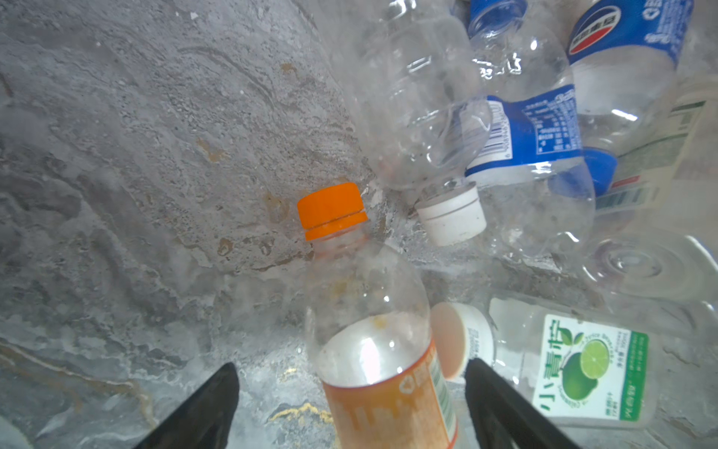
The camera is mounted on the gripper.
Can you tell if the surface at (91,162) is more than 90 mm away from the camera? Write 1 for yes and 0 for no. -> 1
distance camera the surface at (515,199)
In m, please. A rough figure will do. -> 0.14 m
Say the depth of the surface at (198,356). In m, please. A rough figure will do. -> 0.13 m
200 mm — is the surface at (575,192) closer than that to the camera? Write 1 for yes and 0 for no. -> 1
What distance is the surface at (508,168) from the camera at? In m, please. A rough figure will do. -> 0.13 m
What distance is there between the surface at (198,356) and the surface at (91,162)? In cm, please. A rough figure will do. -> 10 cm
